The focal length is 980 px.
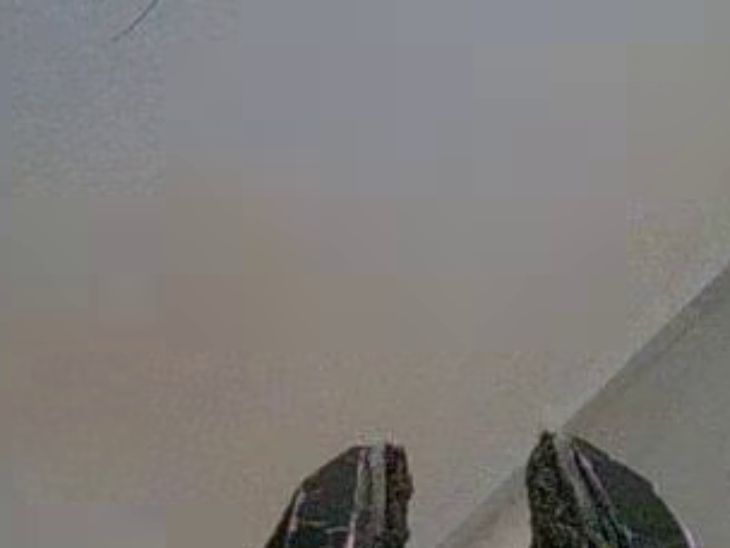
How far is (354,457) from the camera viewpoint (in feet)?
0.33

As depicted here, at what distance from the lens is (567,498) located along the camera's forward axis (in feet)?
0.31

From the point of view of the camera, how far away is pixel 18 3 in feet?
0.50

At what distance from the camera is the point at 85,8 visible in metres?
0.16

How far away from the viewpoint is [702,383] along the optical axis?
734mm

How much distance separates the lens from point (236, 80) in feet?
0.65

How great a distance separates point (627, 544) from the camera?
8.5cm

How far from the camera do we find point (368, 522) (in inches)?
3.52

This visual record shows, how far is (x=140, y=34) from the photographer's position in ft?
0.57
